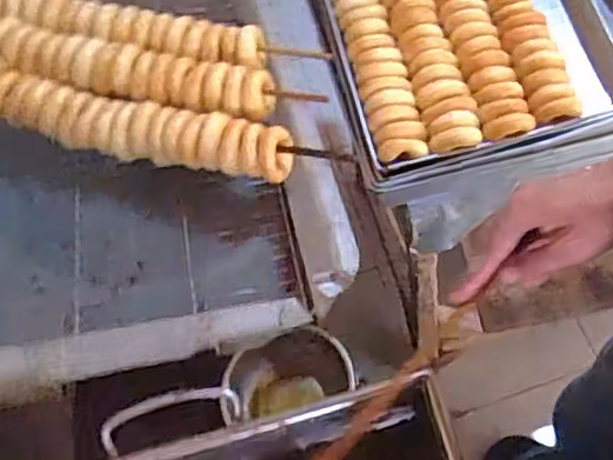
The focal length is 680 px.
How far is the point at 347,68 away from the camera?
0.960m

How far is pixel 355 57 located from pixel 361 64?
17 mm

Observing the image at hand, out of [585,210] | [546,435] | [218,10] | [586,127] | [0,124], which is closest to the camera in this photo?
[585,210]

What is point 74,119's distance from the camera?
0.941 m

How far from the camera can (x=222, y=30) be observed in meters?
0.959

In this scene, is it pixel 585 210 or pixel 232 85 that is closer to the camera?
pixel 585 210

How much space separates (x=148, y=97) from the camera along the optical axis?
95.4 centimetres

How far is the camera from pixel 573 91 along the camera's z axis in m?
0.874

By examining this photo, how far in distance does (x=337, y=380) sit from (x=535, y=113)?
534 mm

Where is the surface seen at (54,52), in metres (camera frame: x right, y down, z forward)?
(-0.339, -0.245, 0.961)

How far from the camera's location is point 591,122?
0.865 metres

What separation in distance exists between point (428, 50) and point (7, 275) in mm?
611

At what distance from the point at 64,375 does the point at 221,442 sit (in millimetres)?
182

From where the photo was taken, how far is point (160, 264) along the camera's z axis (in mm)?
899

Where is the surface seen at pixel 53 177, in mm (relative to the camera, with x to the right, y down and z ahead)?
(-350, -79, 1011)

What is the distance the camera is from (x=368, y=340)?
1.550m

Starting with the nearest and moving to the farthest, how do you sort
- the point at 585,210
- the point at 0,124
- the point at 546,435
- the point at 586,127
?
the point at 585,210, the point at 586,127, the point at 0,124, the point at 546,435

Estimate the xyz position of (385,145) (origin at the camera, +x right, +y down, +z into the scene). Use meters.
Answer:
(0.103, -0.111, 0.879)

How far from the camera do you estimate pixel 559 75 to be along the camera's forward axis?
882 millimetres

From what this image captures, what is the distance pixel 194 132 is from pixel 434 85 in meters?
0.322

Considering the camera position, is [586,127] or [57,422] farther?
[57,422]

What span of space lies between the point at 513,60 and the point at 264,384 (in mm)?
614

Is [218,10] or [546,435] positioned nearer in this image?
[218,10]
